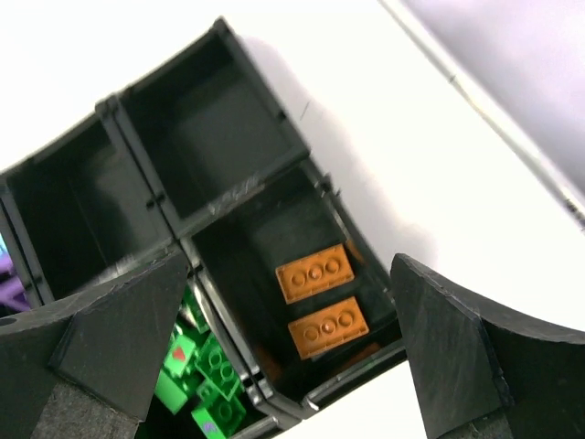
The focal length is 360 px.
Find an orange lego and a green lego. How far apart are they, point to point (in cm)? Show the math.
Orange lego: pixel (335, 325), depth ≈ 31.1 cm
Green lego: pixel (218, 416), depth ≈ 28.6 cm
Offset across the image ≈ 11.8 cm
Depth offset = 31.1 − 28.6 = 2.5 cm
Straight-line distance = √(offset across the image² + depth offset²) = √(11.8² + 2.5²) = 12.1 cm
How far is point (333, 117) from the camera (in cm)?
34.4
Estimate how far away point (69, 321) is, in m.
0.078
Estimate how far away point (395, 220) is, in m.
0.325
